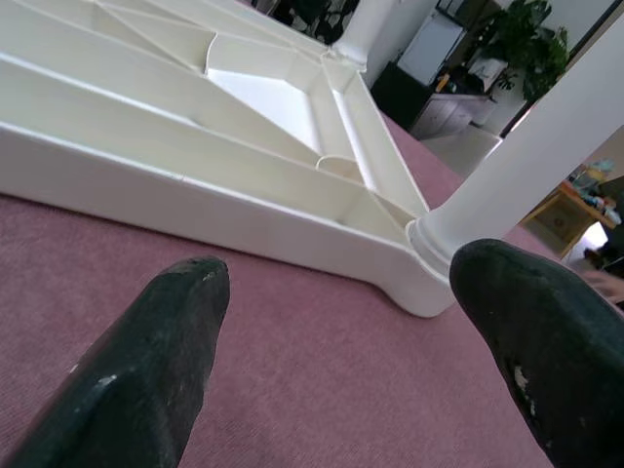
Comparing the spot at [184, 234] and the spot at [287, 289], the more distant object is the spot at [287, 289].
Comparing the spot at [510, 250] and the spot at [269, 365], the more distant object is the spot at [269, 365].
Comparing the spot at [307, 311] and the spot at [336, 78], the more distant object is the spot at [336, 78].
Straight-line distance, the spot at [336, 78] to the spot at [510, 250]: four hundred twenty-eight millimetres.
The range from the camera to the spot at [497, 253] is eighty-three millimetres.
The spot at [184, 234] and the spot at [307, 311] sit about seventy-three millimetres from each other.
